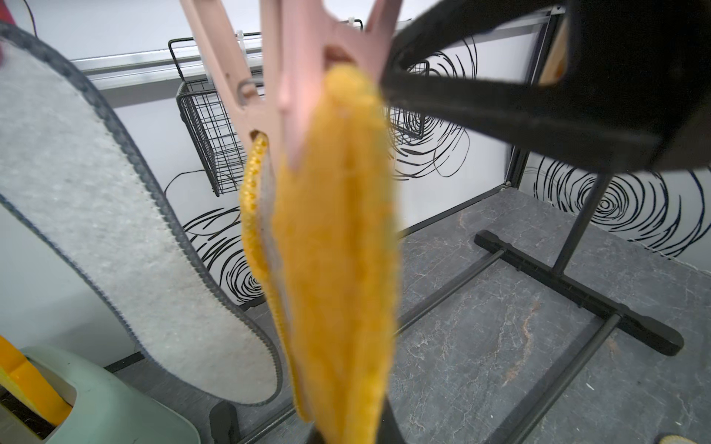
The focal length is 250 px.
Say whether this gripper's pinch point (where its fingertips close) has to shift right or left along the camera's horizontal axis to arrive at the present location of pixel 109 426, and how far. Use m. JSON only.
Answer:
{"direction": "left", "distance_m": 0.224}

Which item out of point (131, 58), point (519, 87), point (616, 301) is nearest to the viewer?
point (519, 87)

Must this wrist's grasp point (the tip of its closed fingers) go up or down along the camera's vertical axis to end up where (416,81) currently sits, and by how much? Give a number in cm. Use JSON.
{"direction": "up", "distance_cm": 9.3}

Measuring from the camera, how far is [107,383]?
0.852ft

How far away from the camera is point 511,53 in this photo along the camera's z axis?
1.899 ft

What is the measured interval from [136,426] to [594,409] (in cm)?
53.8

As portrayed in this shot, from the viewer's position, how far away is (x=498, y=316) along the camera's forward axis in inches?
17.01

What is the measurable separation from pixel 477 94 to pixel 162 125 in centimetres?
42.4

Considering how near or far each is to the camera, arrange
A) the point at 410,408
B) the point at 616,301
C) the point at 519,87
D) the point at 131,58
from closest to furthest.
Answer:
1. the point at 519,87
2. the point at 131,58
3. the point at 410,408
4. the point at 616,301

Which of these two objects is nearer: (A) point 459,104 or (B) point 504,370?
(A) point 459,104

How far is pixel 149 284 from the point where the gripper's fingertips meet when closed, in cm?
8.7

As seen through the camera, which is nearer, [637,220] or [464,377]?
[464,377]

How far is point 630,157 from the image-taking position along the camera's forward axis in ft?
0.172

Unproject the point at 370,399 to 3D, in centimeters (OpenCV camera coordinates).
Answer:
(0.4, 3.8, 5.7)

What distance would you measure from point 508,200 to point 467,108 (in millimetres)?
721

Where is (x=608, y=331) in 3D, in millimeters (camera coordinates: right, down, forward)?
(392, 153, 378)

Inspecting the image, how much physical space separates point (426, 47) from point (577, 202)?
2.594 ft

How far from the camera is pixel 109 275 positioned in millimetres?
95

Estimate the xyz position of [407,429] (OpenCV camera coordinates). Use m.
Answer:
(0.072, 0.254, 0.329)

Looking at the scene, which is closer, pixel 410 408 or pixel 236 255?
pixel 410 408

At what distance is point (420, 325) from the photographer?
0.436 metres

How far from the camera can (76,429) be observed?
0.222 metres

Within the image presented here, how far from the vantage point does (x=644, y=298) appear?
426mm

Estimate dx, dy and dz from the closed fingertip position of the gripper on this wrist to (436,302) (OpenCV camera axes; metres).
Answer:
(0.151, 0.082, 0.353)

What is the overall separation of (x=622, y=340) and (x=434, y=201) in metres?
0.424

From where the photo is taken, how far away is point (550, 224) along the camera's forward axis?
1.930ft

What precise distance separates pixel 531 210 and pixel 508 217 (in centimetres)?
6.7
